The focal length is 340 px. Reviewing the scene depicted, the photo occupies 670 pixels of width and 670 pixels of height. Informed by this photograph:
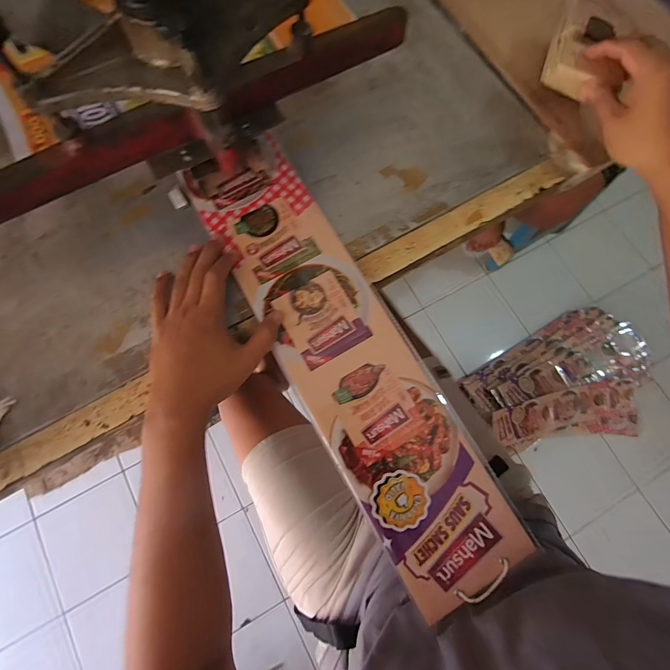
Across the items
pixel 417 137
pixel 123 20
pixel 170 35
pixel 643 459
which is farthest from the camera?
pixel 643 459

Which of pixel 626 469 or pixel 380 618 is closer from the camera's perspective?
pixel 380 618

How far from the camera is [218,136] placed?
314 mm

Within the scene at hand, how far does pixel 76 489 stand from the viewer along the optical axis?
118.4 cm

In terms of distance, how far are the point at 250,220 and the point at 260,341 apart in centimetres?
15.1

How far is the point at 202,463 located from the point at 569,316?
1.438 meters

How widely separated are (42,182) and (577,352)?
4.823 ft

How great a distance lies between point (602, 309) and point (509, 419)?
656 millimetres

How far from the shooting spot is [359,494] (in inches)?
13.21

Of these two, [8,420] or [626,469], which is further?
[626,469]

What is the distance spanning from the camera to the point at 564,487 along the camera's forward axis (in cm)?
120.1

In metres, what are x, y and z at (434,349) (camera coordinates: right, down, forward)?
(0.380, 0.054, 1.309)

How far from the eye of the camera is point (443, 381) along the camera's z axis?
585 millimetres

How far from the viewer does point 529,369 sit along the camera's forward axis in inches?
47.35

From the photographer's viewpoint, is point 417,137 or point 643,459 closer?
point 417,137

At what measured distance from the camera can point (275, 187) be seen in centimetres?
41.1

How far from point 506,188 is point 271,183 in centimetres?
28.8

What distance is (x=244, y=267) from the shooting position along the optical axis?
1.261ft

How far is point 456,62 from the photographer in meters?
0.465

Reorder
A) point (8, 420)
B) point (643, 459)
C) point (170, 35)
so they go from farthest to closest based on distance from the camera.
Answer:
point (643, 459)
point (8, 420)
point (170, 35)

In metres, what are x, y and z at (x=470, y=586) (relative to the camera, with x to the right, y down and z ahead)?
(0.126, 0.233, 0.319)

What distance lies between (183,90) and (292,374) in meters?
0.262

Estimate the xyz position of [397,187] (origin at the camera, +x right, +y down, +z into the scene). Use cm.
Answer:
(7.5, -17.8, 41.5)
